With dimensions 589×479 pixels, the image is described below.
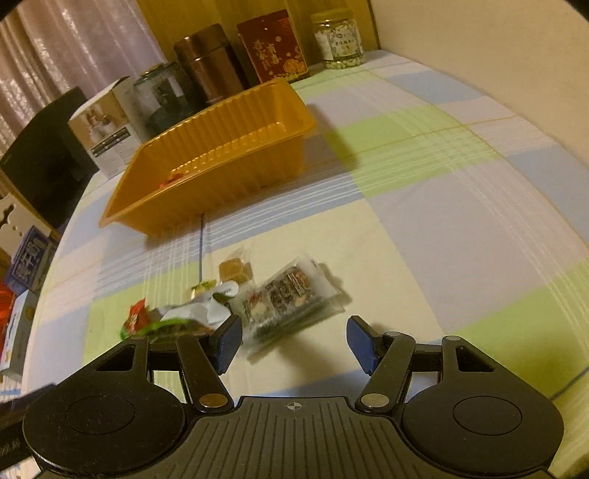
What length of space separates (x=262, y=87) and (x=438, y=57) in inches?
13.71

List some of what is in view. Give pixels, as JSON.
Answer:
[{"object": "clear pack", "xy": [291, 294]}]

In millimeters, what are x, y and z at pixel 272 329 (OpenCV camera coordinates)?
(-15, 50, 180)

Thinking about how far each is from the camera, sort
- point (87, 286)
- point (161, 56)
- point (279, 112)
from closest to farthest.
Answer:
point (87, 286) < point (279, 112) < point (161, 56)

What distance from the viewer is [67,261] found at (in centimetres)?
37.2

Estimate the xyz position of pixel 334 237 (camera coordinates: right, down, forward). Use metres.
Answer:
(0.033, -0.014, 0.232)

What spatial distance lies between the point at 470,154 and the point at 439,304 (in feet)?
0.609

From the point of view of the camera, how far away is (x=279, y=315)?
0.588ft

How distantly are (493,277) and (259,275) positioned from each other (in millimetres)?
189

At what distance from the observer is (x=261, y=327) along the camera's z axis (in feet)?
0.587

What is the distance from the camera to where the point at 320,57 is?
547 millimetres

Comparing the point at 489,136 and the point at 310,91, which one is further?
the point at 310,91

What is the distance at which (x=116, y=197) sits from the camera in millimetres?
299

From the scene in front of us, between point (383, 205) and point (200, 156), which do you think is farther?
point (200, 156)

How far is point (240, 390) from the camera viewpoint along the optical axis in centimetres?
17.7

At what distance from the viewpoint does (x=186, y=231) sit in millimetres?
306

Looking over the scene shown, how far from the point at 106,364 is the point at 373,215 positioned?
0.222m

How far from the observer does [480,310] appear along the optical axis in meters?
0.156
